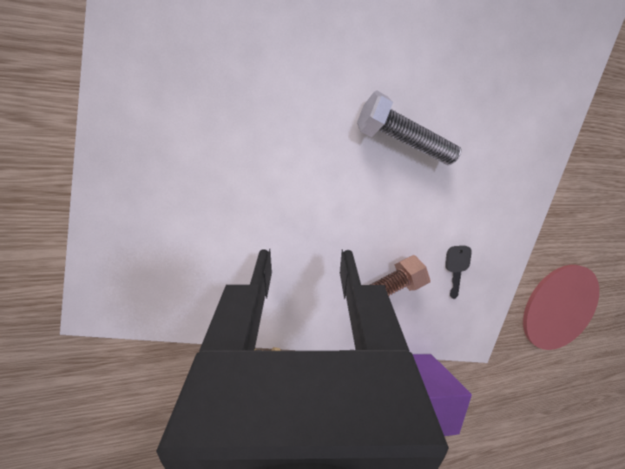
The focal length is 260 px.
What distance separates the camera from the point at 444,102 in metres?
0.20

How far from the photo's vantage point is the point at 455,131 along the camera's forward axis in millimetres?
212

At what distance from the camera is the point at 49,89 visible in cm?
15.0

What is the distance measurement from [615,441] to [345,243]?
0.54m

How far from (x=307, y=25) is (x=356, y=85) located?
4.8 centimetres

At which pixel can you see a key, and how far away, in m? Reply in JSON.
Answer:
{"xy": [457, 265], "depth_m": 0.238}

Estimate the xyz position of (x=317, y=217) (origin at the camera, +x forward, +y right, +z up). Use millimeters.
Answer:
(201, 4, 13)

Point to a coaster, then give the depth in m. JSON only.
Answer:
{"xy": [561, 307], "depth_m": 0.285}

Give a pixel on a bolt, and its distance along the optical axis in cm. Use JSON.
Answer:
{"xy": [405, 275], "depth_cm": 21.0}

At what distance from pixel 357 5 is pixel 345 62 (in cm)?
3.5

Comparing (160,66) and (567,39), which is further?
(567,39)

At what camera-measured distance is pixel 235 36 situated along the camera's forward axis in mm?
163

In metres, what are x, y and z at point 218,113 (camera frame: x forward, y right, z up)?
(0.170, -0.061, 0.078)

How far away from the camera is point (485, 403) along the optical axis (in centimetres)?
29.8

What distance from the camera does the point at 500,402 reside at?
0.996 ft

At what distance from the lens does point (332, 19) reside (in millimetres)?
173

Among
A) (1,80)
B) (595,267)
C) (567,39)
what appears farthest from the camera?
(595,267)

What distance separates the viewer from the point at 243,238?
0.19 meters

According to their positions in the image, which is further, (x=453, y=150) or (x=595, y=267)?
(x=595, y=267)

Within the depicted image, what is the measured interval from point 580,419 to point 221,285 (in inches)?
19.51
